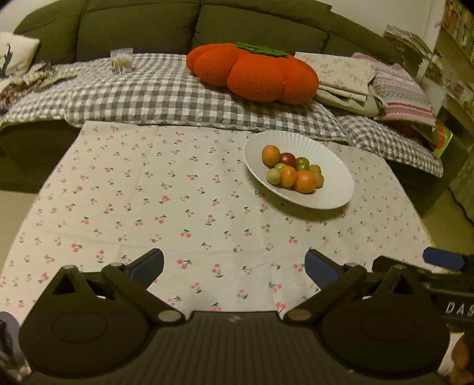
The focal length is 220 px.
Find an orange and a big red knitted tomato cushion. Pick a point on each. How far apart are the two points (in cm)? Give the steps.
Orange: pixel (288, 173), depth ≈ 34.2 cm
Big red knitted tomato cushion: pixel (272, 75), depth ≈ 43.5 cm
Difference across the image ≈ 23.5 cm
Depth difference = 43.5 - 34.2 = 9.3 cm
Distance = sqrt(difference across the image^2 + depth difference^2) = sqrt(23.5^2 + 9.3^2) = 25.3 cm
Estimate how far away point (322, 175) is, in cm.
41.0
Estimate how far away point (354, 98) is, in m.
0.597
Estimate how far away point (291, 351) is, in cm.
4.5
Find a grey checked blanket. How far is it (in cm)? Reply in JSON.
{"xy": [160, 92], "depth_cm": 44.5}
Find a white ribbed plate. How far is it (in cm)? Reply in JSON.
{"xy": [336, 191], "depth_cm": 36.5}
